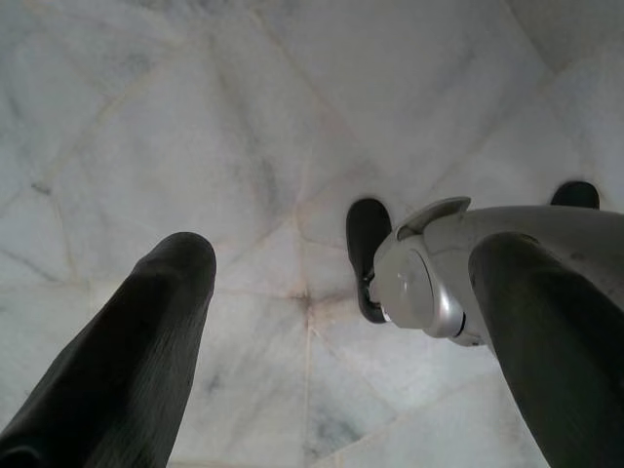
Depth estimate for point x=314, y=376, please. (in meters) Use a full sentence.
Looking through the camera, point x=314, y=376 is about 0.626 m away.
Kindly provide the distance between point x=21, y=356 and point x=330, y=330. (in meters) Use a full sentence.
Point x=21, y=356 and point x=330, y=330 sit about 0.496 m from each other.
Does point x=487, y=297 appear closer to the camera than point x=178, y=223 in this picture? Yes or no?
Yes.
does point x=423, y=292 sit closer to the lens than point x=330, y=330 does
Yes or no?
Yes.
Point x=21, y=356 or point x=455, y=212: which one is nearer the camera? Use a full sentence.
Point x=21, y=356 and point x=455, y=212 differ in depth, and the closer of them is point x=455, y=212.
